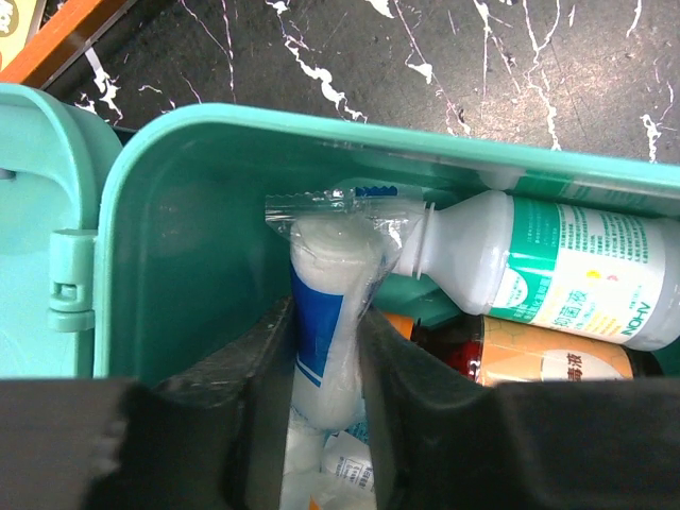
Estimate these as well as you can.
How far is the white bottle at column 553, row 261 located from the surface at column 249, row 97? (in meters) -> 0.148 m
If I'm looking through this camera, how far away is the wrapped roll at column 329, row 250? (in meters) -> Depth: 0.115 m.
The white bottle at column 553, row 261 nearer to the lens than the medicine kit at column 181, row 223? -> No
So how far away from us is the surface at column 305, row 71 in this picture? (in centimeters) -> I'd estimate 18.6 cm.
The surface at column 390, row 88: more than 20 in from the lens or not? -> No
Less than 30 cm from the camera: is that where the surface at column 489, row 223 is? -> Yes
